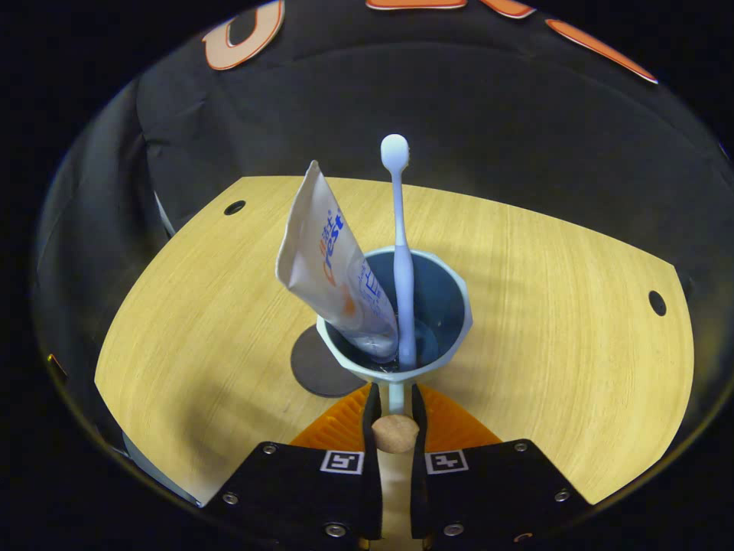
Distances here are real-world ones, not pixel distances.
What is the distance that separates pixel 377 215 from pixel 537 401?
30.5cm

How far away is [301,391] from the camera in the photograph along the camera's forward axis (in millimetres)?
182

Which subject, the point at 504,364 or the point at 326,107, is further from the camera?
the point at 326,107

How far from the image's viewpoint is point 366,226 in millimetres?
310

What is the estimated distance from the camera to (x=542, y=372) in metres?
0.157

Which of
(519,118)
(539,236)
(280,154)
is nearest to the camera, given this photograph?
(519,118)

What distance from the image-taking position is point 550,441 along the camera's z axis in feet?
0.365

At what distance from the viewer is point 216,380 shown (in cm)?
19.2

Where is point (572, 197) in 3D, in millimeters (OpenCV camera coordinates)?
(290, -132, 243)

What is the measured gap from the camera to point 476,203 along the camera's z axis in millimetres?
313

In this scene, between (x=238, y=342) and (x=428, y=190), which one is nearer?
(x=238, y=342)

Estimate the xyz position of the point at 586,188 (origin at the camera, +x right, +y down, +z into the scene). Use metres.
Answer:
(0.297, -0.142, 0.215)

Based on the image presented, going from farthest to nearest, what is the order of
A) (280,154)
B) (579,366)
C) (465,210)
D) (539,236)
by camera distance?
(280,154) → (465,210) → (539,236) → (579,366)

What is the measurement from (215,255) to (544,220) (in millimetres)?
486

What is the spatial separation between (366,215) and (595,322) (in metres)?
0.324

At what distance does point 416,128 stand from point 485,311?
27.9cm

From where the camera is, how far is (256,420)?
164 millimetres

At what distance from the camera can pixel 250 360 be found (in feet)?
0.676

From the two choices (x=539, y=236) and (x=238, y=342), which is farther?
(x=539, y=236)

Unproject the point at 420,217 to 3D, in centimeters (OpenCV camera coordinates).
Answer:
(6.9, -8.6, 30.6)

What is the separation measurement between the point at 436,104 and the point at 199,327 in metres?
0.419

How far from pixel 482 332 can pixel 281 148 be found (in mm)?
476

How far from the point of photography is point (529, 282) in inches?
8.64
